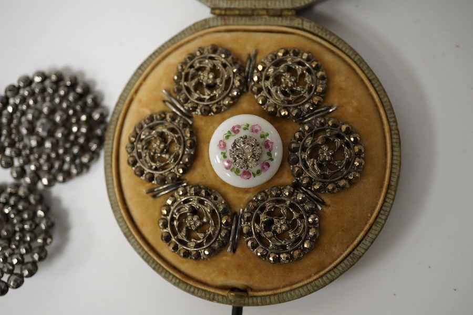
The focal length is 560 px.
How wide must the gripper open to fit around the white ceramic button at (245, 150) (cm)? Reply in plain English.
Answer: Maybe 2.5 centimetres.
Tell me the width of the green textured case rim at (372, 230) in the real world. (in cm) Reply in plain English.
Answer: Around 10.1 centimetres across.
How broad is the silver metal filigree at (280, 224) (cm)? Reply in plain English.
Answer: 2.6 centimetres, roughly.
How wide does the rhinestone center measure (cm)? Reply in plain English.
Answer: I'd say 1.1 centimetres.
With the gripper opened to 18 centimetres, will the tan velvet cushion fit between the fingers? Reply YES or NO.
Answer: YES.
